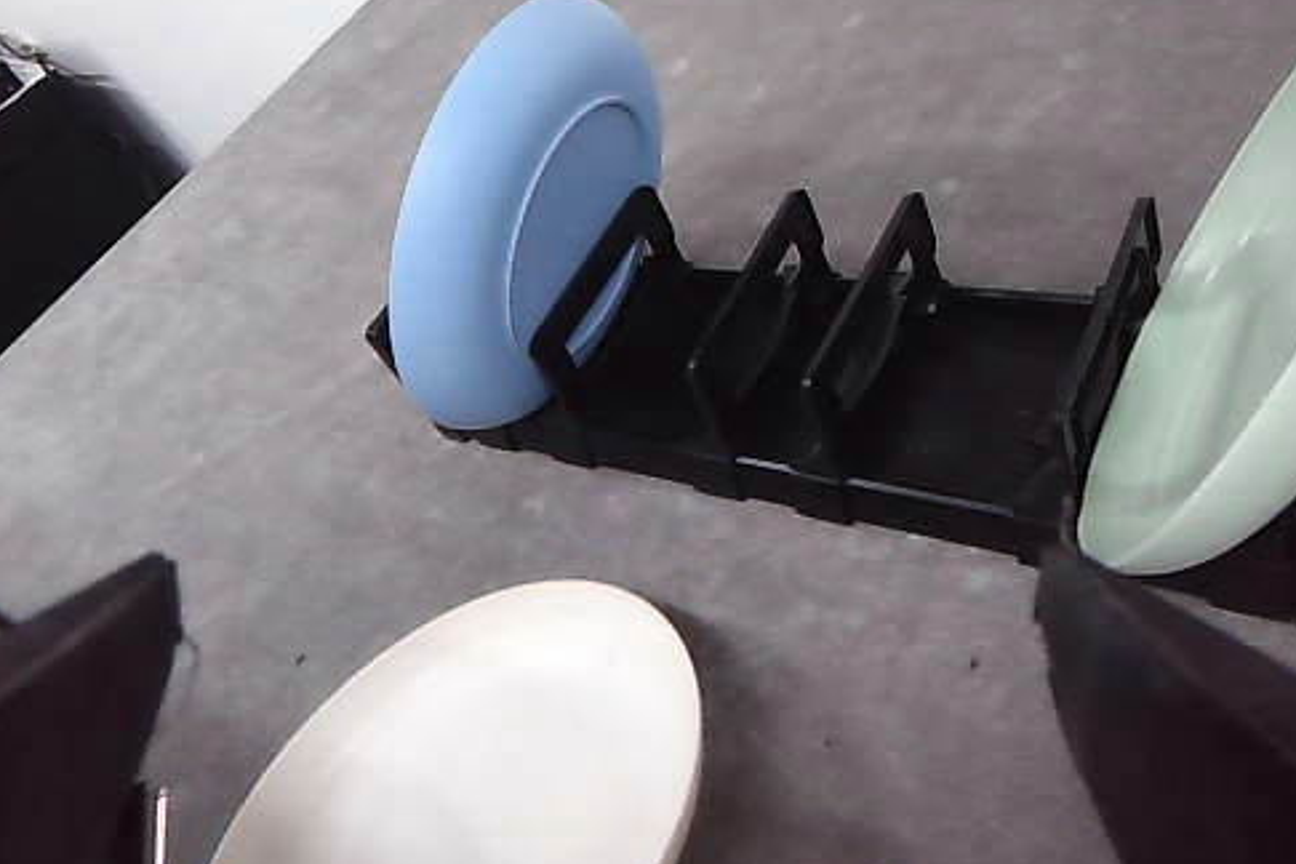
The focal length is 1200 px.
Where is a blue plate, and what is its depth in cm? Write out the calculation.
Position in the image: (542, 142)
Opposite edges: (416, 402), (614, 15)
Apparent size = √((614 − 416)² + (402 − 15)²) = 435 px
Actual size ≈ 18.3 cm
Distance from the camera = focal length × actual size ÷ apparent size = 1200 × 18.3 ÷ 435 = 50.5 cm
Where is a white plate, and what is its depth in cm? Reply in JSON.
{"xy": [489, 790], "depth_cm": 45.5}
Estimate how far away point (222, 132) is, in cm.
168.8
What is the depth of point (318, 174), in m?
0.897
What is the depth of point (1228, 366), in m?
0.416
